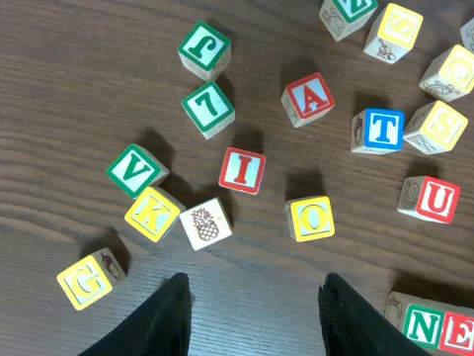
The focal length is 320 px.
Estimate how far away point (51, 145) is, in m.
0.260
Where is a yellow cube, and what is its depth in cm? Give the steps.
Pixel: (438, 124)
Edges: (414, 114), (456, 142)
Size in the image = √((456 - 414)² + (142 - 114)²) = 50 px
True size ≈ 3.8 cm
Distance = focal length · true size / size in the image = 320 · 3.8 / 50 = 24.3 cm
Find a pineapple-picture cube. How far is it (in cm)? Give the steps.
Pixel: (203, 219)
Edges: (185, 232), (225, 215)
Size in the image = √((225 - 185)² + (232 - 215)²) = 43 px
True size ≈ 3.1 cm
Distance = focal length · true size / size in the image = 320 · 3.1 / 43 = 23.1 cm
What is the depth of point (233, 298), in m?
0.263
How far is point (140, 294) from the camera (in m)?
0.259
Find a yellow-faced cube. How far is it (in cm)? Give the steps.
Pixel: (308, 211)
Edges: (289, 222), (331, 215)
Size in the image = √((331 - 289)² + (222 - 215)²) = 43 px
True size ≈ 3.2 cm
Distance = focal length · true size / size in the image = 320 · 3.2 / 43 = 23.8 cm
